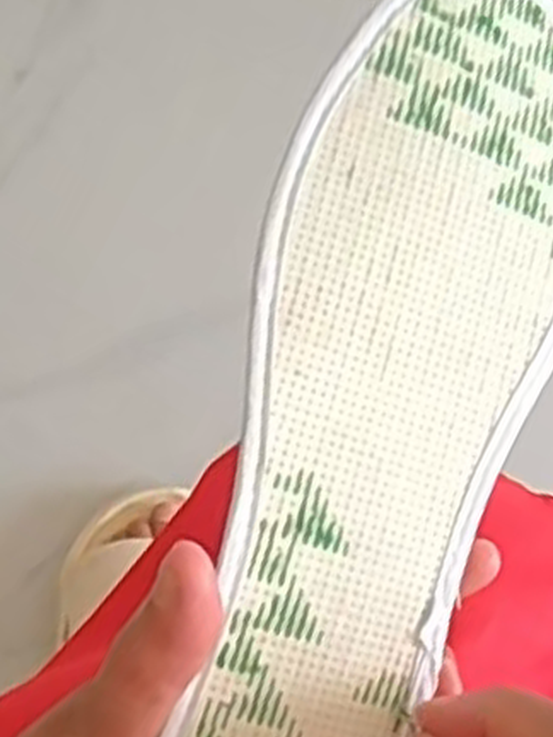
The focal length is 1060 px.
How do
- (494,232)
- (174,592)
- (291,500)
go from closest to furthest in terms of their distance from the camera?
(174,592) → (291,500) → (494,232)

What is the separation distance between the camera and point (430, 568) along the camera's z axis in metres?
0.241

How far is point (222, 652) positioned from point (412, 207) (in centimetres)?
11.1

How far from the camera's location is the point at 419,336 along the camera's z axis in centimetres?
24.6

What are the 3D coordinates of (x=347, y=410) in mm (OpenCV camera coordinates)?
(16, 10, 238)

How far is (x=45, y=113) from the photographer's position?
0.895 m

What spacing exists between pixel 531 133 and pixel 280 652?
0.460 feet

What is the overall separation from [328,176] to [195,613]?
10.3cm

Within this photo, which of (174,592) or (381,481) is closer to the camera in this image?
(174,592)

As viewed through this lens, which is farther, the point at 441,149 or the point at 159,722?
the point at 441,149

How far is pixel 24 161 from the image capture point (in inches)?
34.57

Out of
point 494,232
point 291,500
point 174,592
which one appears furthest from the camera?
point 494,232

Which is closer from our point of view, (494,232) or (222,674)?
(222,674)

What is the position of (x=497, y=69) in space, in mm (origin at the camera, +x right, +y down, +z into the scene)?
(55, -74, 265)

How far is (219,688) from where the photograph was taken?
227mm

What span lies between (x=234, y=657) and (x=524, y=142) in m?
0.143

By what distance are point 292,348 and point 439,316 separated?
0.123ft

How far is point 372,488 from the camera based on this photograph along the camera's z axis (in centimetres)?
23.8

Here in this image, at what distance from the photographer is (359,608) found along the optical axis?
0.773 feet

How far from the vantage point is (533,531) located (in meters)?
0.371

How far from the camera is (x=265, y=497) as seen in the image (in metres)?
0.231

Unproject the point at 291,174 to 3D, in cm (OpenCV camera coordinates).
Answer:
(0.3, -4.4, 24.4)

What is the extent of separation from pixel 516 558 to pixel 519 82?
0.166m
